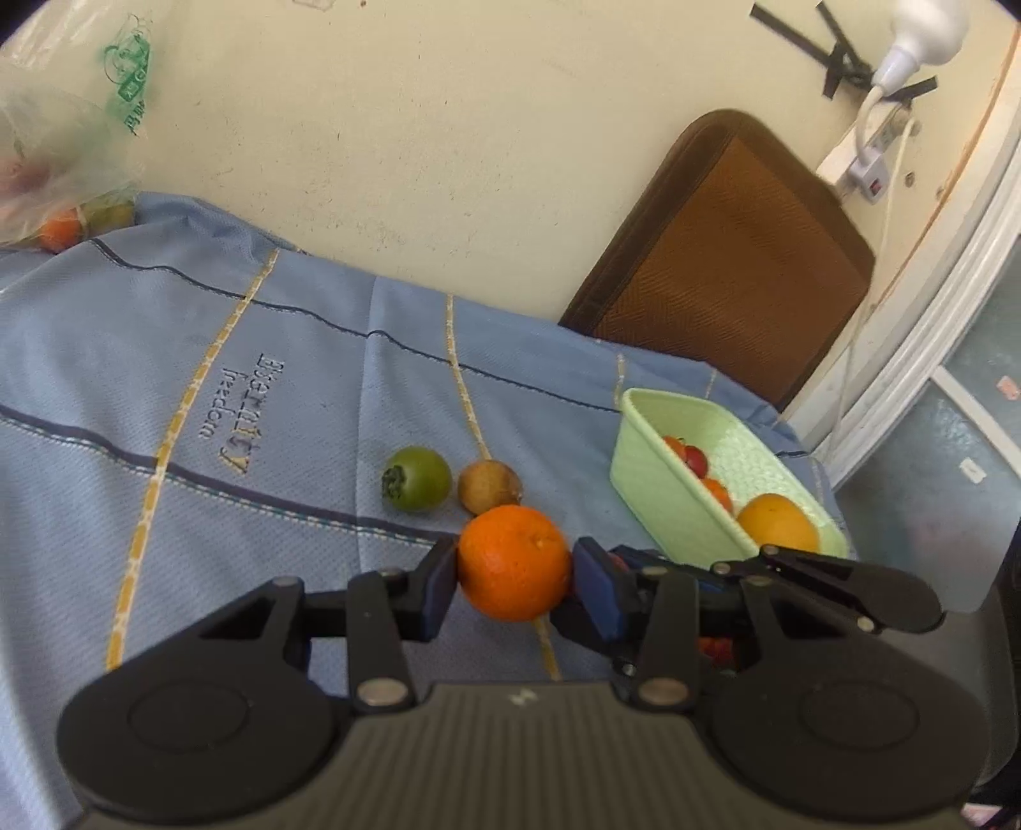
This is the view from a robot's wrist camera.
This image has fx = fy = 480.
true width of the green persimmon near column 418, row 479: 30 mm
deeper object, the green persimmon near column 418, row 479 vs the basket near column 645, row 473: The basket
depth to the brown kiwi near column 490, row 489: 206 mm
